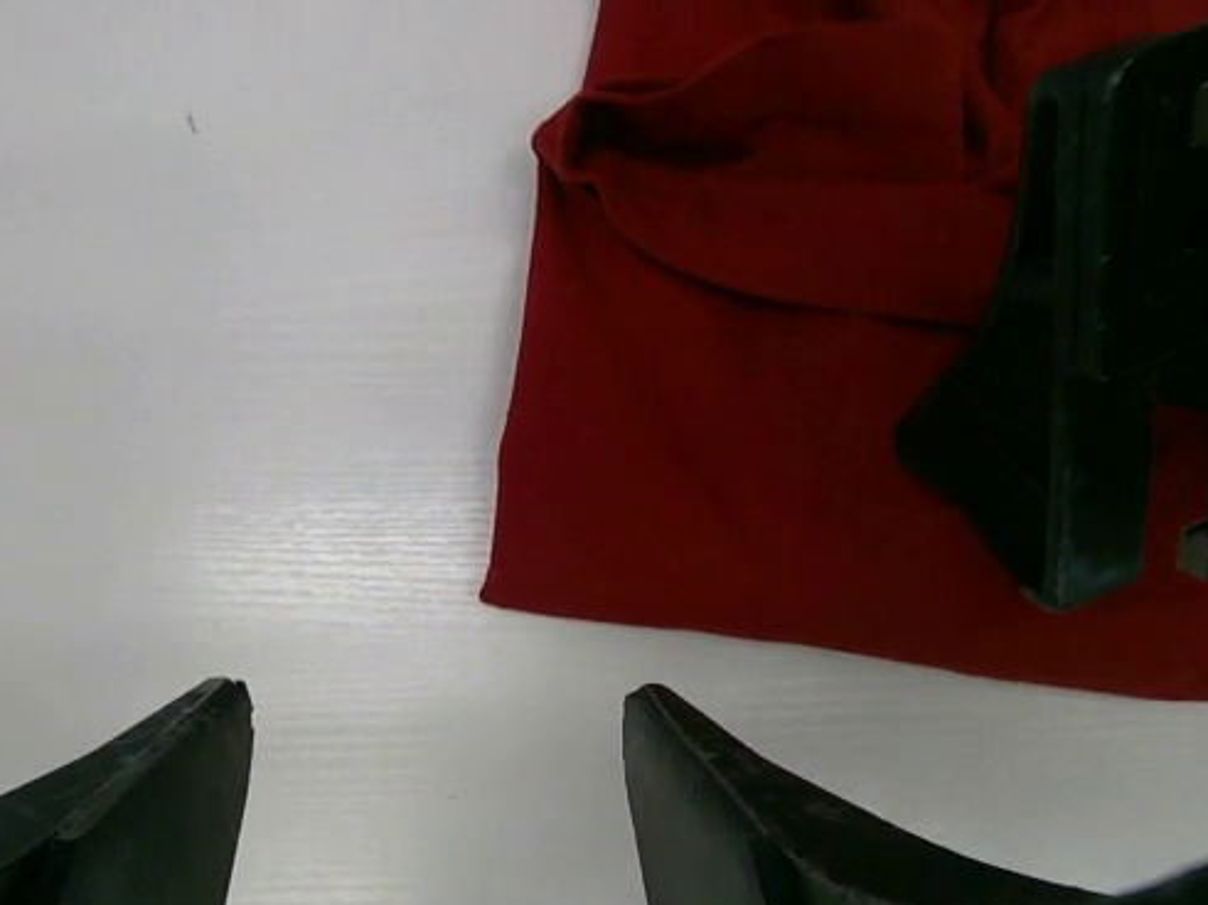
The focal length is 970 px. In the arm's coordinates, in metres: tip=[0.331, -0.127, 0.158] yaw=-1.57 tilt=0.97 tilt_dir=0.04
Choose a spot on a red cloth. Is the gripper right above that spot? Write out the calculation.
Red cloth: pixel (781, 170)
Going straight down, the gripper lands at: (490, 687)
Offset right in the image ≈ 0.087 m
Offset up in the image ≈ 0.147 m
Image right, in the arm's axes = (cos(yaw), sin(yaw)) = (cos(-1.57), sin(-1.57)) = (0.001, -1.000)
Image up, in the arm's axes = (-sin(yaw), cos(yaw)) = (1.000, 0.001)
Move = offset right · image right + offset up · image up = 0.087 · (0.001, -1.000) + 0.147 · (1.000, 0.001) = (0.147, -0.087) m
New position = tip + move = (0.331, -0.127) + (0.147, -0.087) = (0.478, -0.214) m
Length of the move = √(0.147² + (-0.087)²) = 0.171 m
Lined up (within 0.02 m)? 0.171 ≥ 0.02, so no
